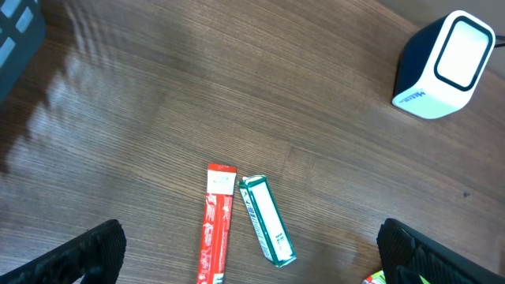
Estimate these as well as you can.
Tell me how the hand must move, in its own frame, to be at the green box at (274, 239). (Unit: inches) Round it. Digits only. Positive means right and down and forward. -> (1, 5, 5)
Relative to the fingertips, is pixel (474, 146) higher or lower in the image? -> Higher
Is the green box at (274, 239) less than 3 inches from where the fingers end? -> No
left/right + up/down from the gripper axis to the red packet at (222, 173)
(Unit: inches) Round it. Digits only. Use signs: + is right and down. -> (-1, 3)
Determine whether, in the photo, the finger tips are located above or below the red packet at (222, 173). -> Below
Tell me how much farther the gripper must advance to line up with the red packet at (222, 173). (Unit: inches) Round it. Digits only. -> 7
